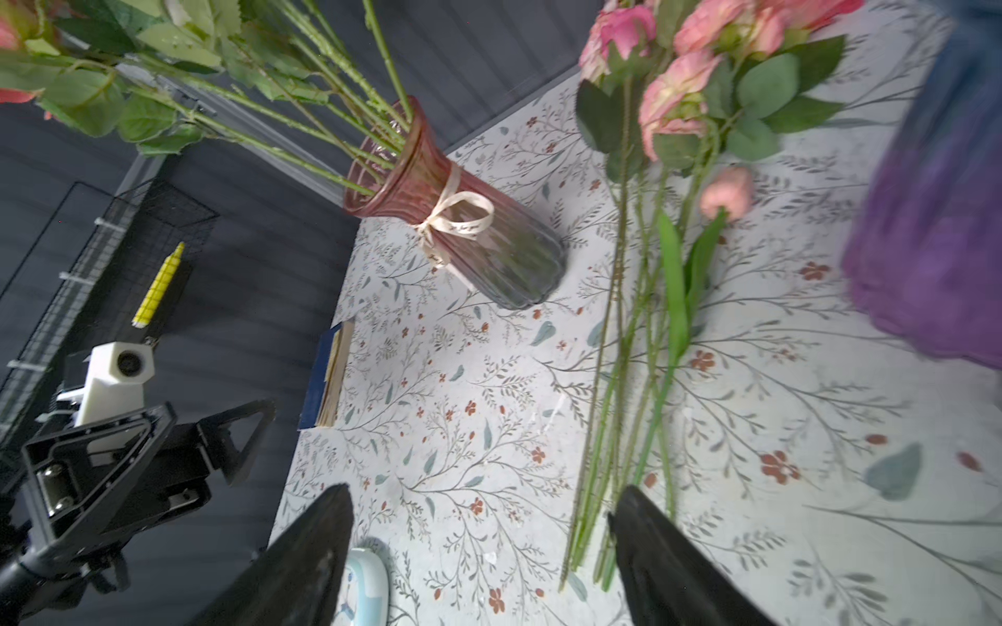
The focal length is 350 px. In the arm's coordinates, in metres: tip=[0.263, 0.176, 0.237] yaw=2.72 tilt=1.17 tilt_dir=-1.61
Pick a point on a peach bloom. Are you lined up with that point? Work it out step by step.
Peach bloom: at (728, 192)
Going straight down, the gripper lands at: (698, 520)
Gap right in the image ≈ 0.092 m
Gap up in the image ≈ 0.200 m
Image right, in the arm's axes = (cos(yaw), sin(yaw)) = (cos(2.72), sin(2.72)) = (-0.912, 0.409)
Image up, in the arm's axes = (-sin(yaw), cos(yaw)) = (-0.409, -0.912)
Move = gap right · image right + gap up · image up = 0.092 · (-0.912, 0.409) + 0.200 · (-0.409, -0.912) = (-0.166, -0.145) m
Target = tip + move = (0.263, 0.176) + (-0.166, -0.145) = (0.097, 0.031) m
Length of the move = √((-0.166)² + (-0.145)²) = 0.220 m
Lined up (within 0.02 m)? 0.220 ≥ 0.02, so no
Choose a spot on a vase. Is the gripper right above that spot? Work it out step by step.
Vase: at (513, 259)
Going straight down, the gripper lands at: (698, 520)
Gap right in the image ≈ -0.081 m
Gap up in the image ≈ 0.207 m
Image right, in the arm's axes = (cos(yaw), sin(yaw)) = (cos(2.72), sin(2.72)) = (-0.912, 0.409)
Image up, in the arm's axes = (-sin(yaw), cos(yaw)) = (-0.409, -0.912)
Move = gap right · image right + gap up · image up = -0.081 · (-0.912, 0.409) + 0.207 · (-0.409, -0.912) = (-0.011, -0.222) m
Target = tip + move = (0.263, 0.176) + (-0.011, -0.222) = (0.252, -0.046) m
Length of the move = √((-0.011)² + (-0.222)²) = 0.222 m
Lined up (within 0.02 m)? 0.222 ≥ 0.02, so no
